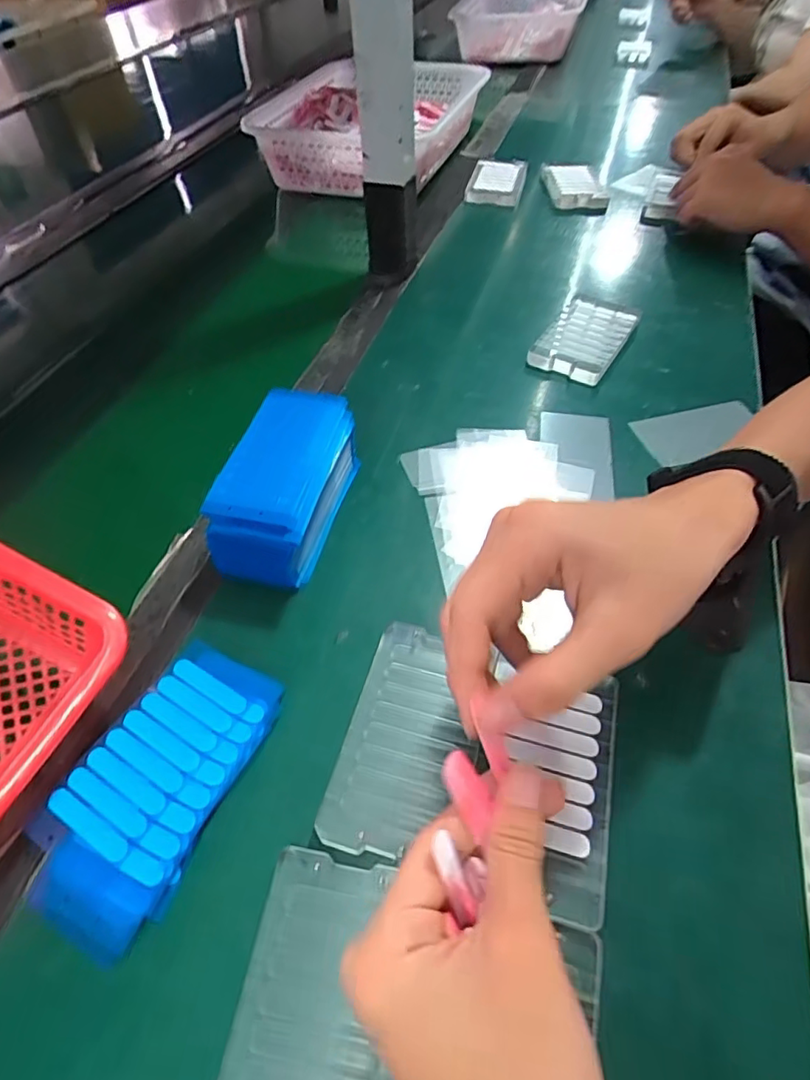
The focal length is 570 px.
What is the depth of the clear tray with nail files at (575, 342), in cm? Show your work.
Edge pixels: (526, 365), (638, 318)
Actual size ≈ 11.6 cm
Apparent size = √((638 - 526)² + (365 - 318)²) = 121 px
Distance = focal length · actual size / apparent size = 570 · 11.6 / 121 = 54.6 cm
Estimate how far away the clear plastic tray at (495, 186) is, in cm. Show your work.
Edge pixels: (467, 185), (524, 185)
Actual size ≈ 7.9 cm
Apparent size = 524 - 467 = 57 px
Distance = focal length · actual size / apparent size = 570 · 7.9 / 57 = 79.0 cm
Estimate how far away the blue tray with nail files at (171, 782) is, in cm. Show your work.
Edge pixels: (224, 656), (61, 931)
Actual size ≈ 16.2 cm
Apparent size = √((224 - 61)² + (931 - 656)²) = 320 px
Distance = focal length · actual size / apparent size = 570 · 16.2 / 320 = 28.9 cm
